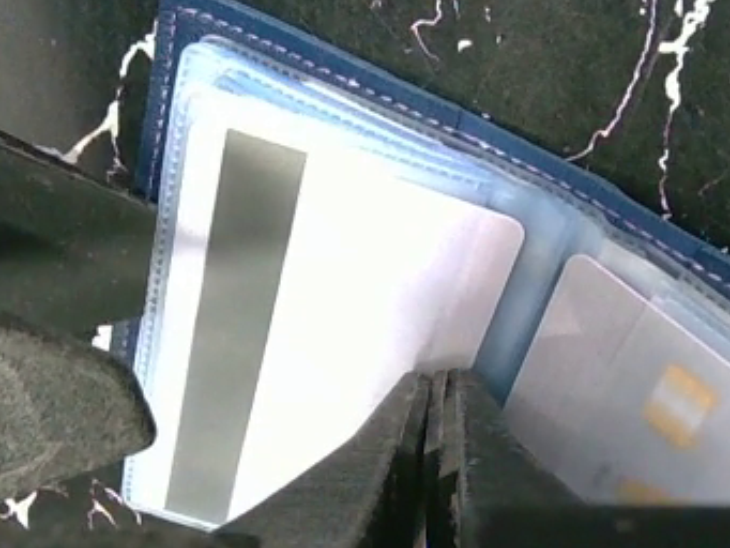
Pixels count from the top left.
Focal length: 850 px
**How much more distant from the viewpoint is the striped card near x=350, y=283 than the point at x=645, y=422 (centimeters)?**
2.7

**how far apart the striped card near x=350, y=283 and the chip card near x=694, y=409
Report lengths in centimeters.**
6.1

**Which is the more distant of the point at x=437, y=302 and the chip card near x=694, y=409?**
point at x=437, y=302

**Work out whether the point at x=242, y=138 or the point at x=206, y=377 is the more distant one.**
point at x=206, y=377

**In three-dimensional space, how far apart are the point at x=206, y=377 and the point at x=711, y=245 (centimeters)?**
9.9

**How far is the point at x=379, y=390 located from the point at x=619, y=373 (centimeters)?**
4.8

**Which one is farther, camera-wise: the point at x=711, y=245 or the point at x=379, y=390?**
point at x=379, y=390

